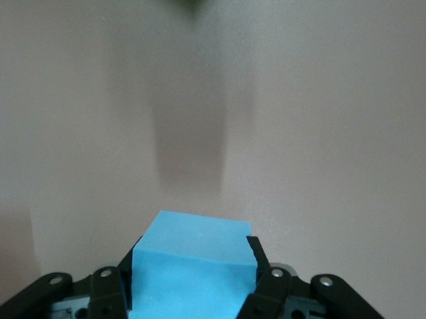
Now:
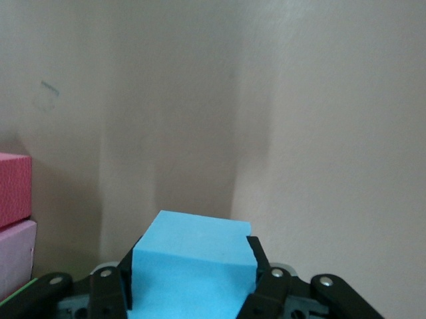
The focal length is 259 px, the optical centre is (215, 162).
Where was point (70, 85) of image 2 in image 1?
[0, 181]
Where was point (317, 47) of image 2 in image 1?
[190, 143]
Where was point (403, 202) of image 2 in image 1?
[270, 253]
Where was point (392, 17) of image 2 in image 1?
[244, 118]
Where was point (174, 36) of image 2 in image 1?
[78, 140]
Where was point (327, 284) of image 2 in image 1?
on the gripper
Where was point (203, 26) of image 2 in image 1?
[99, 131]
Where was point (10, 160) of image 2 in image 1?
out of view
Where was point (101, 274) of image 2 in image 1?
on the gripper
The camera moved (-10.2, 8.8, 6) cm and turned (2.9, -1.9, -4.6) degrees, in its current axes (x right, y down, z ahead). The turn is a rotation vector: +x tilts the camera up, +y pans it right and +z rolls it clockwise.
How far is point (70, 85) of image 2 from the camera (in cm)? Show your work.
Match in image 1: (0, 181)
Lens distortion: small
Corrected for the turn = (0, 181) rotated by (-2.9, 1.9, 4.6) degrees = (12, 177)
Disparity in y = 177 − 85 = 92 px
Pixels from centre = 177 − 162 = 15 px
Depth = (focal length × move down − pixels from centre × move ahead) / disparity = (259 × 8.8 − 15 × 6) / 92 = (2279.2 − 90) / 92 = 2189.2 / 92 = 23.8 cm
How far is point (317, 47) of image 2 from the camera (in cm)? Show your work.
Match in image 1: (190, 143)
Lens distortion: small
Corrected for the turn = (190, 143) rotated by (-2.9, 1.9, 4.6) degrees = (200, 155)
Disparity in x = 200 − 317 = -117 px
Pixels from centre = 200 − 215 = -15 px
Depth = (focal length × move right − pixels from centre × move ahead) / disparity = (259 × (-10.2) − (-15) × 6) / (-117) = (-2641.8 − (-90)) / (-117) = -2551.8 / (-117) = 21.8 cm
